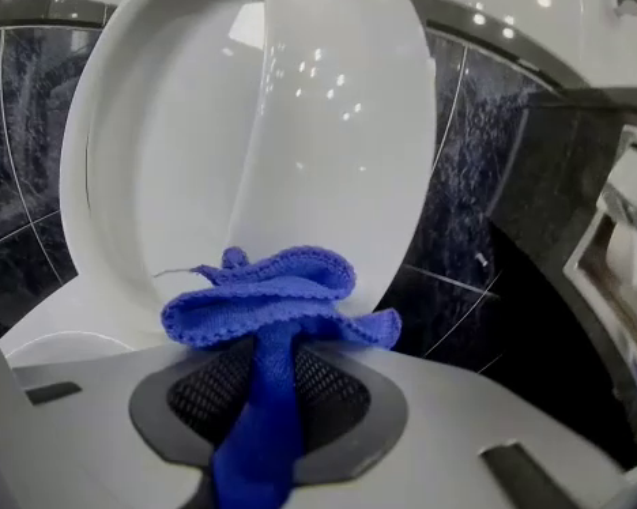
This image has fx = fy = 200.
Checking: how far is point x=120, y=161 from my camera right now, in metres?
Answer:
About 0.140 metres
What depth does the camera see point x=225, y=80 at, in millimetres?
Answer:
About 126 millimetres
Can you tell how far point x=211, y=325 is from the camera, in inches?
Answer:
About 3.1 inches
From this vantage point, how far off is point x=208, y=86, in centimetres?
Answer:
About 12.1 centimetres
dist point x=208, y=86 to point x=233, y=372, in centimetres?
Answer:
About 20.6 centimetres
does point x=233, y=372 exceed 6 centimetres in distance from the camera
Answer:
Yes
